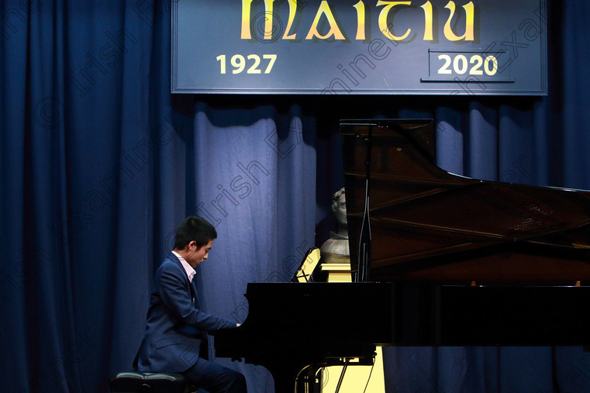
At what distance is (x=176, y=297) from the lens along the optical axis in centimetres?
630

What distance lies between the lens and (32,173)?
28.6ft

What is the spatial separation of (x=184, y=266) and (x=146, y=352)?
0.48m

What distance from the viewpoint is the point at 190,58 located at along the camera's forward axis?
8.78m

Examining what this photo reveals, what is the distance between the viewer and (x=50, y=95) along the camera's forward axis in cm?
886

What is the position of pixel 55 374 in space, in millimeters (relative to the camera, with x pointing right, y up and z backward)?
(-1450, -1079, -8475)

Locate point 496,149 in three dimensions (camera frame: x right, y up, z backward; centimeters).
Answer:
(131, 30, -907)

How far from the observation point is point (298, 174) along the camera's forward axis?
28.9 feet

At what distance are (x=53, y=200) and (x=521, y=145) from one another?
302 cm

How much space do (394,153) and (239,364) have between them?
3.55 metres

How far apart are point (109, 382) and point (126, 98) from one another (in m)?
2.92

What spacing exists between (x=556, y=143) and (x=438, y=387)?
188cm

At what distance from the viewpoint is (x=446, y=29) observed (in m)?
8.94

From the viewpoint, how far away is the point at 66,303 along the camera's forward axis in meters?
8.72

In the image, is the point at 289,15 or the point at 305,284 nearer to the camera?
the point at 305,284

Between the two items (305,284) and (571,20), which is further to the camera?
(571,20)

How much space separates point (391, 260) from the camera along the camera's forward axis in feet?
18.3

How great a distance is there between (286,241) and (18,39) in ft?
6.96

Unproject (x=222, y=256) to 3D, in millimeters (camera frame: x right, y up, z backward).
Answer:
(-451, -373, -8757)

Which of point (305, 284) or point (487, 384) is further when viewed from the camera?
point (487, 384)

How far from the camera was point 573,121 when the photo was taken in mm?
9030
